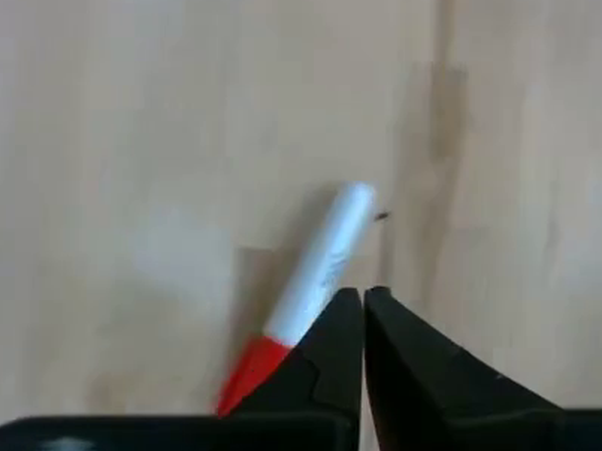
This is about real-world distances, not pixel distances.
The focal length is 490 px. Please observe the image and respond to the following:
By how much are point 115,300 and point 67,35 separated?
7.8cm

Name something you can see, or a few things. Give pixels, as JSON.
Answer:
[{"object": "red cap", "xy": [254, 369]}]

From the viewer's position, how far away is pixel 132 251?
0.14 m

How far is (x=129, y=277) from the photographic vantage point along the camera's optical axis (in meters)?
0.14

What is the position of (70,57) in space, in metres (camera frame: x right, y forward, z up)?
(-0.066, 0.144, 0.048)

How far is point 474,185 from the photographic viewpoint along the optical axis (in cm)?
15.1

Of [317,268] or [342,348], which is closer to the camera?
[342,348]

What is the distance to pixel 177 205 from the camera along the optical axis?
0.14 m

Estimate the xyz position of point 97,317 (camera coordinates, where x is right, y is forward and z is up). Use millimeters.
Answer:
(-57, 139, -26)

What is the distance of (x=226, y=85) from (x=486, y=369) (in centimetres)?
11.1

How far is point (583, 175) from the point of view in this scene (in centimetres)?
15.5

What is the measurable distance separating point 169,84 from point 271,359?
3.34 inches

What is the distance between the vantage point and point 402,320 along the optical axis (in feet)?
0.29

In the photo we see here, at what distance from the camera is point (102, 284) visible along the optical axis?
0.14 metres

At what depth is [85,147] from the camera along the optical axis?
0.14 metres

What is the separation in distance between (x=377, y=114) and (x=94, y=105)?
8.3 cm

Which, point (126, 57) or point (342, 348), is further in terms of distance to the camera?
point (126, 57)
